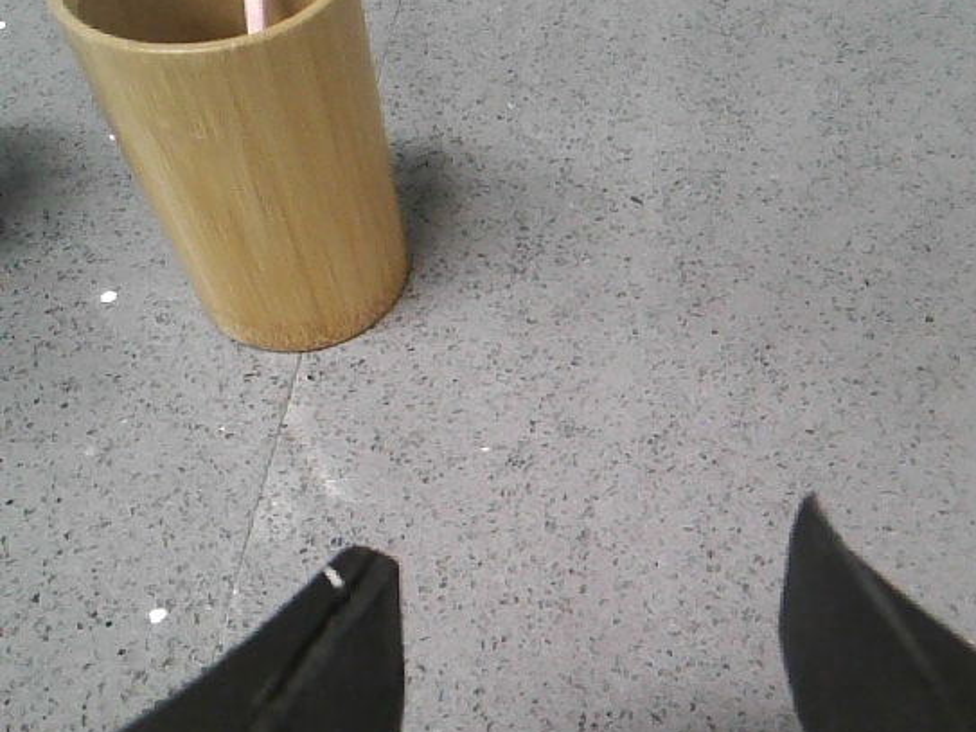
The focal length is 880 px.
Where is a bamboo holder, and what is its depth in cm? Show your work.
Position in the image: (254, 139)
Edges: (130, 161), (380, 113)
Size in the image = sqrt((380 - 130)^2 + (161 - 113)^2) = 255 px
Actual size ≈ 7.5 cm
Depth = focal length * actual size / size in the image = 880 * 7.5 / 255 = 25.9 cm
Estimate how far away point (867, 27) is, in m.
0.451
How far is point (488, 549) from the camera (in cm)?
28.8
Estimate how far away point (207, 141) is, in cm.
24.6
